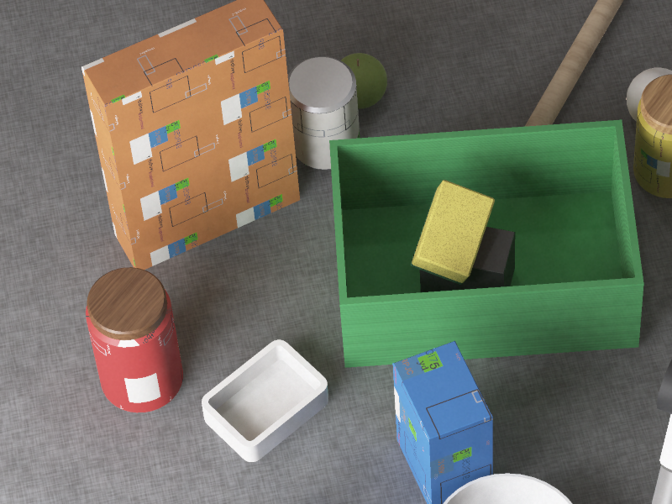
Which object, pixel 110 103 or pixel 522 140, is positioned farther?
pixel 522 140

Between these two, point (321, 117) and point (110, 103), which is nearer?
point (110, 103)

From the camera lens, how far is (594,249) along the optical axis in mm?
2971

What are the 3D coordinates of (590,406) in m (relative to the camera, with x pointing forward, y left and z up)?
(2.871, -0.256, -0.156)

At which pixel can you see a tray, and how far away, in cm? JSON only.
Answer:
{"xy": [265, 401], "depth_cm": 288.9}

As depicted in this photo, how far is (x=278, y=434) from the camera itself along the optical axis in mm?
2850

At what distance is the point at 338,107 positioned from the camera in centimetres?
295.9

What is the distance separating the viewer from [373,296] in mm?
2813

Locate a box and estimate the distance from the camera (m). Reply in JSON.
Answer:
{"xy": [442, 422], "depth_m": 2.696}

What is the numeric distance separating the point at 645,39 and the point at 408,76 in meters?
0.263

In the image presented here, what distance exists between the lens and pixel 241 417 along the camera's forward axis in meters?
2.880

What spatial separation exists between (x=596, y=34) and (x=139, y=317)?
0.650 metres

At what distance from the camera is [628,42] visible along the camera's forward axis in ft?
10.243

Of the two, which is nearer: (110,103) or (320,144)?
(110,103)

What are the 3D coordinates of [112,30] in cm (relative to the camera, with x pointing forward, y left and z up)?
(316.4, 24.7, 24.6)

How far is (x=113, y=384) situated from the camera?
285.0cm

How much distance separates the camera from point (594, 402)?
2.874m

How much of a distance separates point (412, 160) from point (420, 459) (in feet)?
1.129

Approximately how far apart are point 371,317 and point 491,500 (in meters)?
0.217
